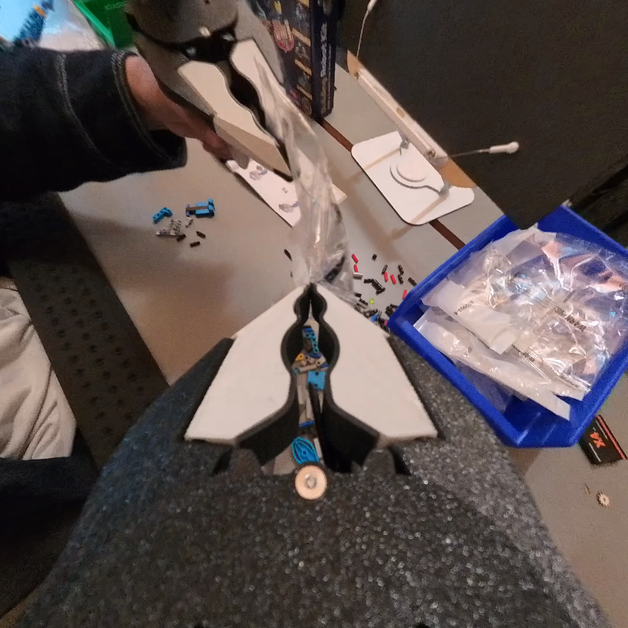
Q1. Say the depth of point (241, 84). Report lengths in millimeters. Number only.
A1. 199

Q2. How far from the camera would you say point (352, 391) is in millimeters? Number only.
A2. 75

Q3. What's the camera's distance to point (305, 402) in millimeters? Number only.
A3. 349

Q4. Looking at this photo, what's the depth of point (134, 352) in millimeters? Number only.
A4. 347

